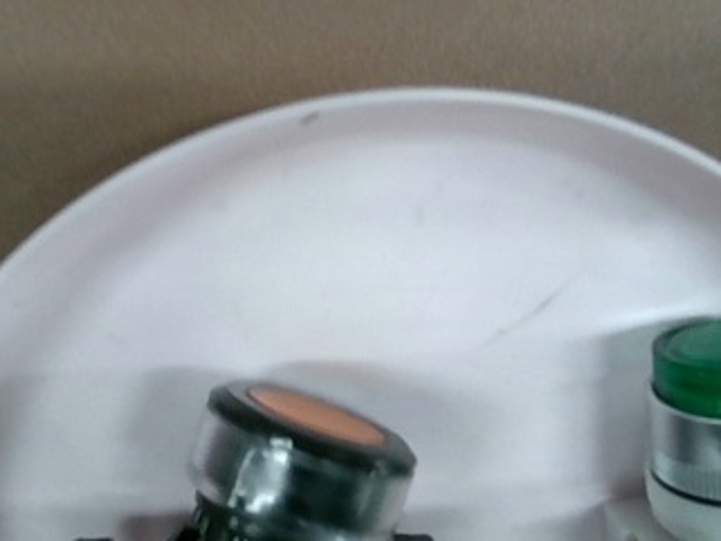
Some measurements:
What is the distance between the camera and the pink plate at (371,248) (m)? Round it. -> Around 0.15 m.
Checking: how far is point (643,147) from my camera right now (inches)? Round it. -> Around 6 in.
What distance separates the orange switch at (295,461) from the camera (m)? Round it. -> Around 0.14 m.
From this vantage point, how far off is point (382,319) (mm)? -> Around 152 mm.
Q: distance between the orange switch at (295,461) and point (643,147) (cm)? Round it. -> Around 8 cm.
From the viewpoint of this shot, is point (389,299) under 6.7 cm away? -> No.
